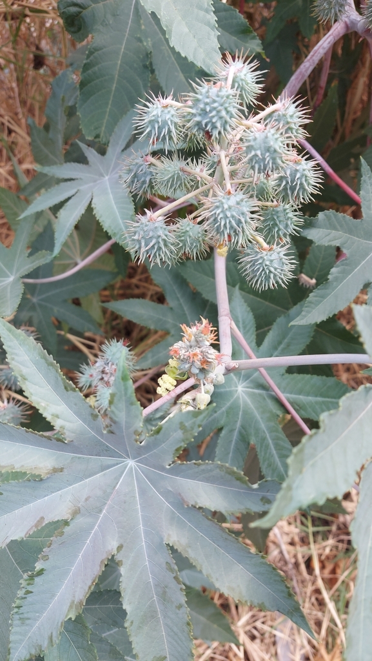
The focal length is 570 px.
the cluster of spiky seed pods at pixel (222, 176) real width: 9.7 centimetres
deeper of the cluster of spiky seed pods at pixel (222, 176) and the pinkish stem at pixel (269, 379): The pinkish stem
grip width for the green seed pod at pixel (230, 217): 2.7 centimetres
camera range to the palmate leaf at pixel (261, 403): 36.0 centimetres
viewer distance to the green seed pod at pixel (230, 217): 26.6 centimetres
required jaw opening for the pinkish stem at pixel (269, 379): 0.3 centimetres
